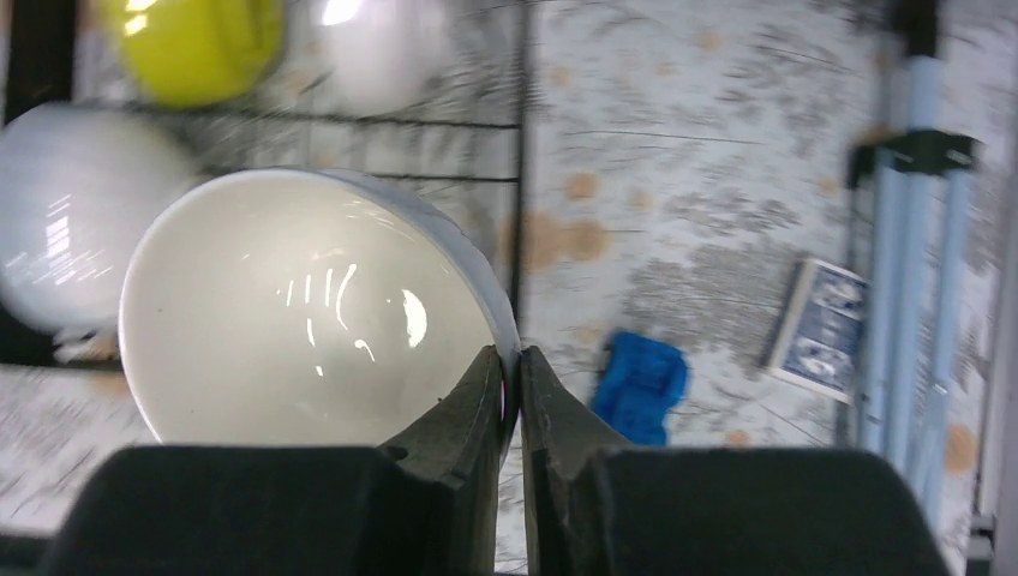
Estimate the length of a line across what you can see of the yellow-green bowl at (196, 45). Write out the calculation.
True size ~ 8.1 cm
Opposite edges: (119, 53), (276, 53)
Size in pixels = 276 - 119 = 157 px
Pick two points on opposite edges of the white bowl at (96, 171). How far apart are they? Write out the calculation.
True size ~ 10.8 cm
Opposite edges: (100, 111), (100, 328)
Size in pixels = 328 - 111 = 217 px
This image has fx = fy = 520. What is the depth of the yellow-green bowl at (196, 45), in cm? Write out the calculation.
Depth = focal length * true size / size in pixels = 520 * 8.1 / 157 = 26.8 cm
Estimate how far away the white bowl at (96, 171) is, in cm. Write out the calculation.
Depth = focal length * true size / size in pixels = 520 * 10.8 / 217 = 25.9 cm
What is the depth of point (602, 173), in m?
0.375
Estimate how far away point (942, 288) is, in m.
0.349
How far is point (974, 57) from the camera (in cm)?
40.7
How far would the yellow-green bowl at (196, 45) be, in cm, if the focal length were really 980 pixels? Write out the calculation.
Depth = focal length * true size / size in pixels = 980 * 8.1 / 157 = 50.6 cm
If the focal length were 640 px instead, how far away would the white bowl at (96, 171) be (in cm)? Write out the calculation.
Depth = focal length * true size / size in pixels = 640 * 10.8 / 217 = 31.9 cm
